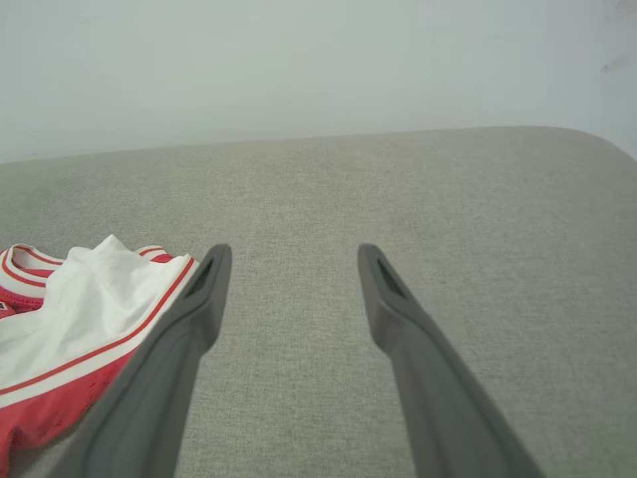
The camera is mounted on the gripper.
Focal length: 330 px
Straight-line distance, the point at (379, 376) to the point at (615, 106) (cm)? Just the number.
67.6

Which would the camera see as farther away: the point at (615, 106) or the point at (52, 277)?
point at (615, 106)

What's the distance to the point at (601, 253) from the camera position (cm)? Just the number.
27.2

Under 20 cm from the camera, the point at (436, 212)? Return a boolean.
false

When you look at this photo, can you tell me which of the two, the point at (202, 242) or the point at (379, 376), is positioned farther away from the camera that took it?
point at (202, 242)

